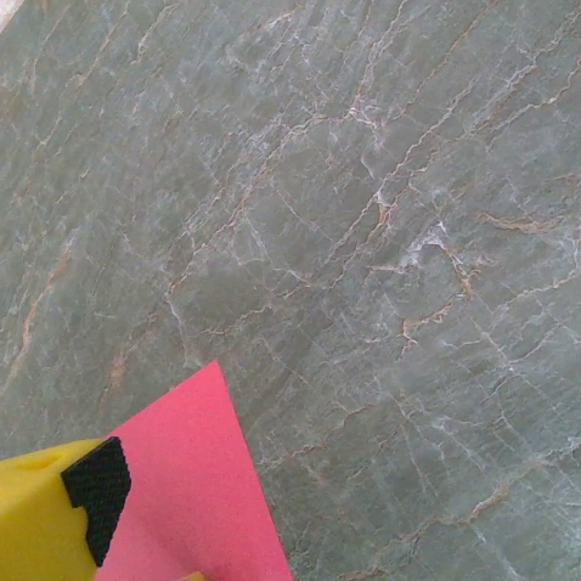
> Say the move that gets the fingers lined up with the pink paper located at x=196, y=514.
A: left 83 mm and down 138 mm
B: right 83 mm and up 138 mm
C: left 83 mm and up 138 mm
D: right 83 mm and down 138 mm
A
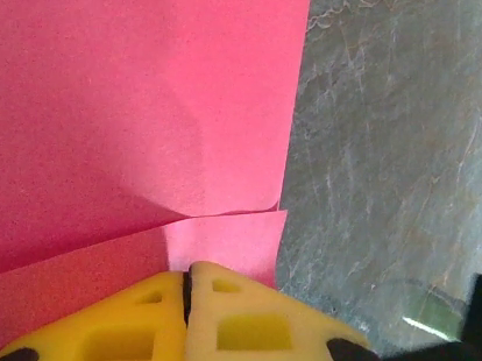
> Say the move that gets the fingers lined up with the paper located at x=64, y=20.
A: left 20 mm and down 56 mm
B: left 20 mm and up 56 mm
B
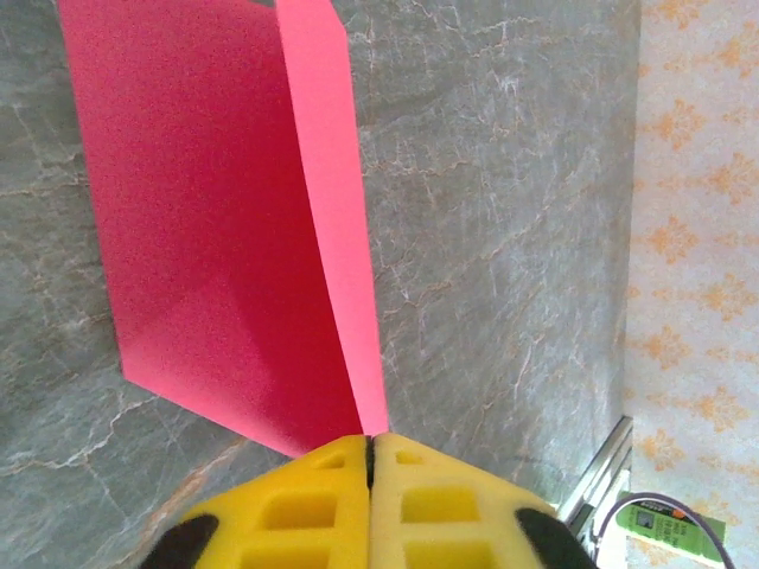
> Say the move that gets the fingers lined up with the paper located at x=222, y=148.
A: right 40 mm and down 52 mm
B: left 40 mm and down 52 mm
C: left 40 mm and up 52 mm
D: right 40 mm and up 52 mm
C
